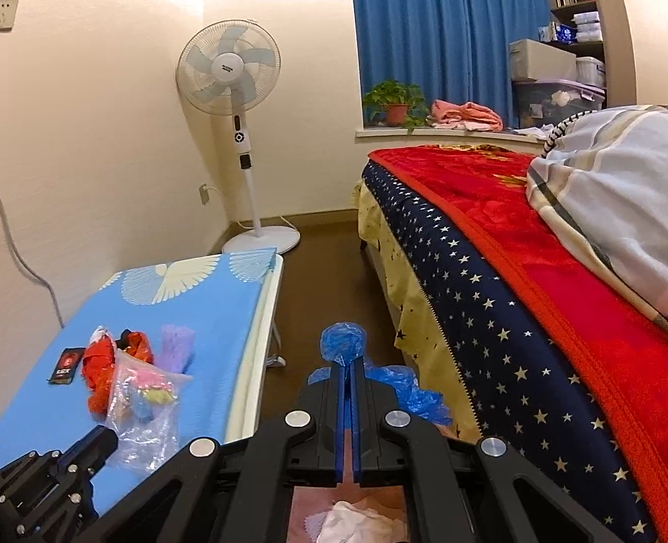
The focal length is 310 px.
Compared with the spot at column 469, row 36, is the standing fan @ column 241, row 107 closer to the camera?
yes
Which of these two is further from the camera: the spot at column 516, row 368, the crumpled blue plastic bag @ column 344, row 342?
the spot at column 516, row 368
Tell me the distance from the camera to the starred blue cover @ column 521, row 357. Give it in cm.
20.0 centimeters
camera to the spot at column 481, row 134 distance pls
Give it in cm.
144.0 centimeters
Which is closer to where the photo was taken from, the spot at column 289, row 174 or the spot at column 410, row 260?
the spot at column 410, row 260
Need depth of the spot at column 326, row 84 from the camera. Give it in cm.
133.8 centimeters
